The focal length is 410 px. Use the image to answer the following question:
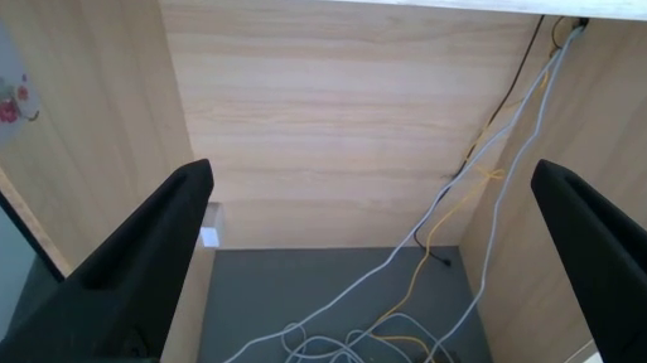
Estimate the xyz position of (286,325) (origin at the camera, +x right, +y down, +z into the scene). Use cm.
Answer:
(-9.1, 36.9, 108.6)

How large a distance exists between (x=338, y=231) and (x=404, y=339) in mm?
330

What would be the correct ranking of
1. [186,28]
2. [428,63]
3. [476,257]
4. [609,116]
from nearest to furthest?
1. [609,116]
2. [186,28]
3. [428,63]
4. [476,257]

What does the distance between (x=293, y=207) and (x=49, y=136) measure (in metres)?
0.705

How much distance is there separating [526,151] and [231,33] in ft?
2.146

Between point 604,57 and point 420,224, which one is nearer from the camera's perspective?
point 604,57

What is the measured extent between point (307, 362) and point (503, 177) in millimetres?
651

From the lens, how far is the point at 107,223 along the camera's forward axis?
56.1 cm

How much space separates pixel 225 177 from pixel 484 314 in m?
0.751

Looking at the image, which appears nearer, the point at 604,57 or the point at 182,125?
the point at 604,57

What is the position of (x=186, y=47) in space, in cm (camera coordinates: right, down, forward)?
(-24.7, -24.1, 79.7)

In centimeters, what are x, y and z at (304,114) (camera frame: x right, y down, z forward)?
(-3.9, -13.9, 91.4)

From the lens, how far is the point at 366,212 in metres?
1.140

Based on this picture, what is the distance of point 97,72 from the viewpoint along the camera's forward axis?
1.748 feet

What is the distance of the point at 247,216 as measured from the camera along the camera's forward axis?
111.7 cm

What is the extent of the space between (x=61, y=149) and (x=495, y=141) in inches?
33.62

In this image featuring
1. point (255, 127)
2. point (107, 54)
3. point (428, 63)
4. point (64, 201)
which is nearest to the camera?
point (64, 201)

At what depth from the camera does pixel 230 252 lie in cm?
121.2

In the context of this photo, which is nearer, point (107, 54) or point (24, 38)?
point (24, 38)

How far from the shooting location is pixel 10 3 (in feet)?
1.255

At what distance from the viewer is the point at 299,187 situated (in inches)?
41.73

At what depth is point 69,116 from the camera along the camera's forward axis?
472mm

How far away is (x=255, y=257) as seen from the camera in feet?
3.958
